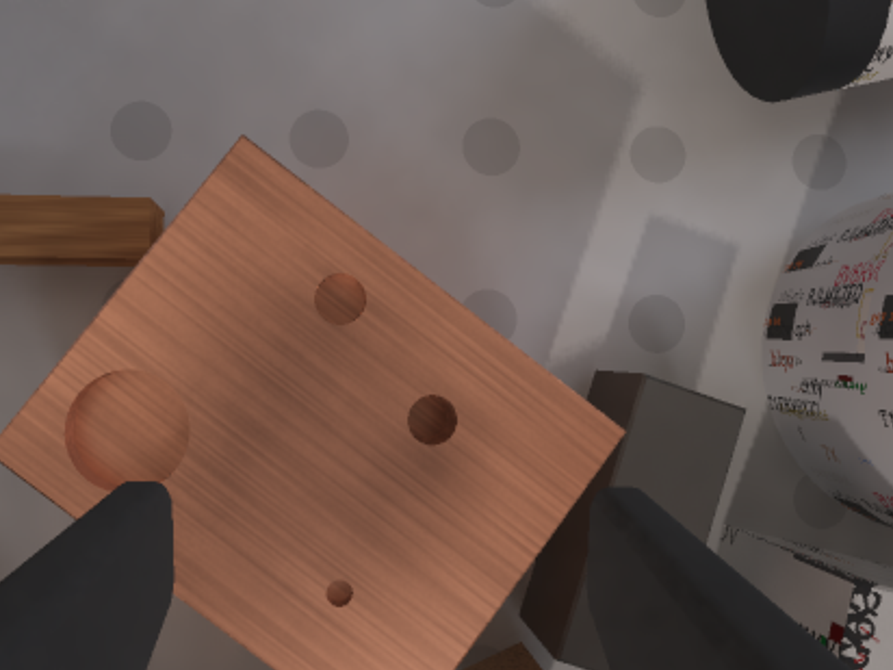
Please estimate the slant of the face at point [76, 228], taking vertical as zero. 90 deg
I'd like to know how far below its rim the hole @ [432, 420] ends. 14 millimetres
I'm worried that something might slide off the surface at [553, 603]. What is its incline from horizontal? 90 deg
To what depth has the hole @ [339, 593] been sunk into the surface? 4 millimetres
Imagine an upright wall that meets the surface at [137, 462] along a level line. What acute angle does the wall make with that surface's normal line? 0 deg
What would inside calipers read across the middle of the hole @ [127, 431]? 22 millimetres
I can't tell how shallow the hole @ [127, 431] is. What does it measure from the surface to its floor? 7 millimetres
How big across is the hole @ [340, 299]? 10 millimetres
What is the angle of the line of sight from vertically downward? 9 deg
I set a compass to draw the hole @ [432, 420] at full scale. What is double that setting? 9 millimetres
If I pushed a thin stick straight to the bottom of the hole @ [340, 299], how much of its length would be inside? 7 millimetres
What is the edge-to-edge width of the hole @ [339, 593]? 5 millimetres
